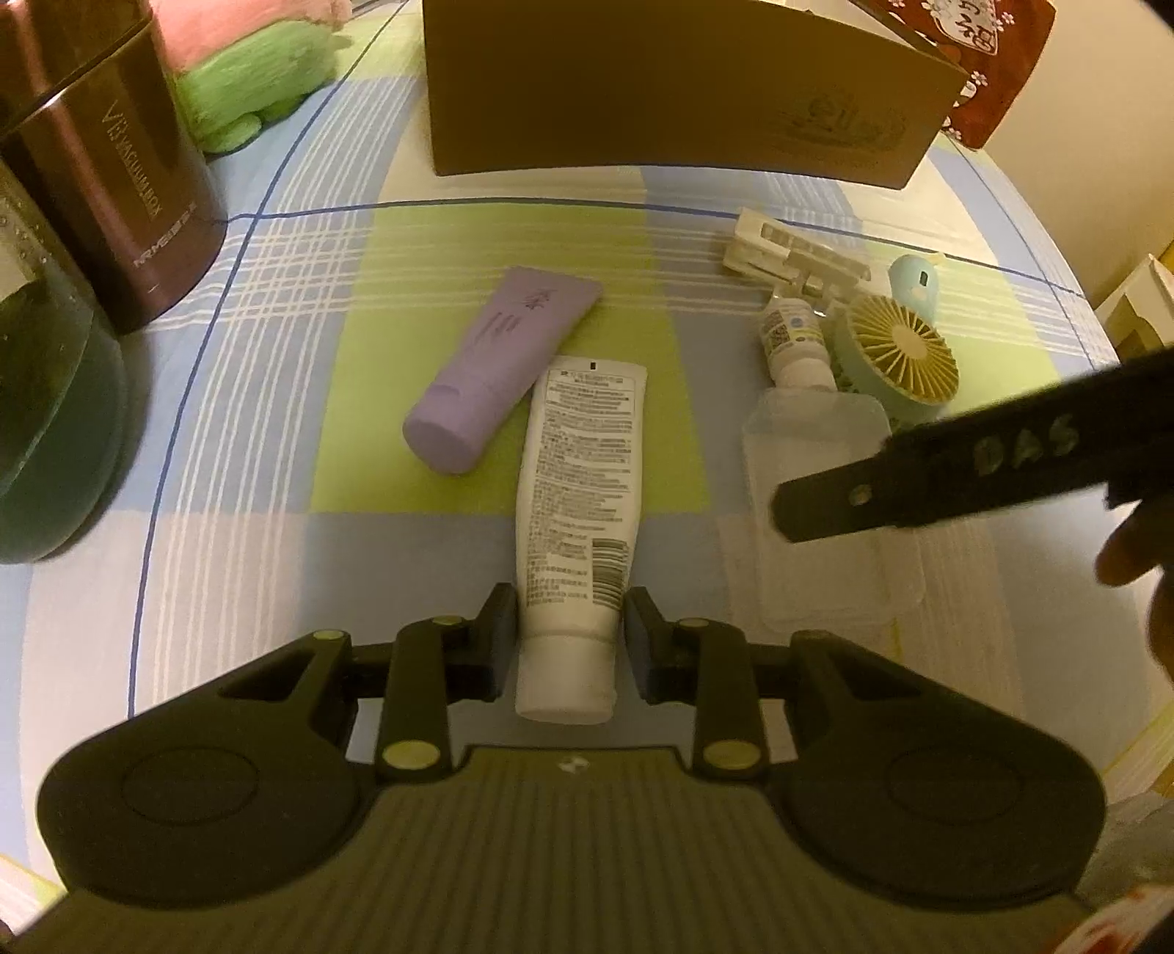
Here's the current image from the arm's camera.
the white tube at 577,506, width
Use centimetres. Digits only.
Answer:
3.6
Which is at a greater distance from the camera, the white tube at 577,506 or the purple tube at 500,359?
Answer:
purple tube
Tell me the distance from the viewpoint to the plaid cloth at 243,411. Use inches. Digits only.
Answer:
7.8
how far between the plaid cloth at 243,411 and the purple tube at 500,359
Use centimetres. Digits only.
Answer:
11.2
